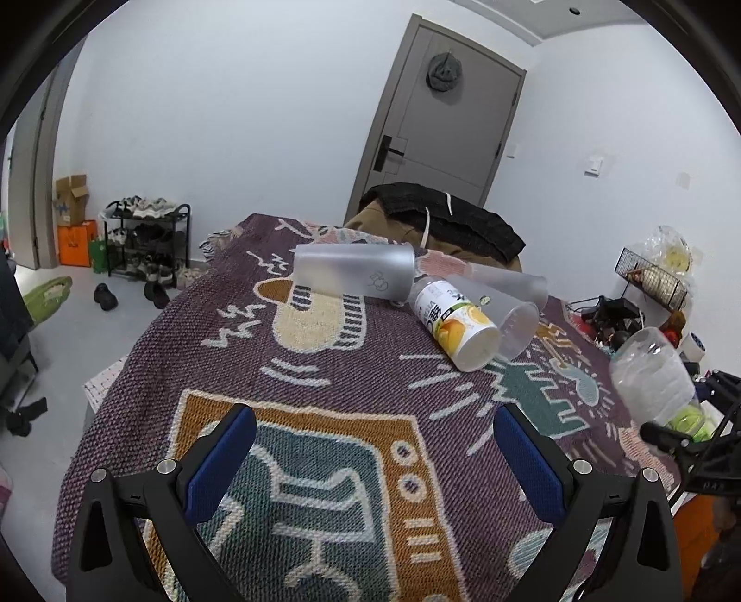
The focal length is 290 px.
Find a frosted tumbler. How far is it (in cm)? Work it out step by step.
Location: (361, 270)
Edges: (293, 271), (414, 272)
Size in pixels = √((414 − 293)² + (272 − 271)²) = 121 px
Actual size ≈ 15.3 cm
Distance from the camera = focal length × actual size / size in pixels = 290 × 15.3 / 121 = 36.7 cm
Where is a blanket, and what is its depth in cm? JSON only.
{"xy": [374, 483], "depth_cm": 16.6}
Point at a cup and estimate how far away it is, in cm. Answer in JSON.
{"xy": [515, 318], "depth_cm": 32.2}
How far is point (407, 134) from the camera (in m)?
1.452
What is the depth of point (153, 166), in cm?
123.0
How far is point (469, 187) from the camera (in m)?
1.693
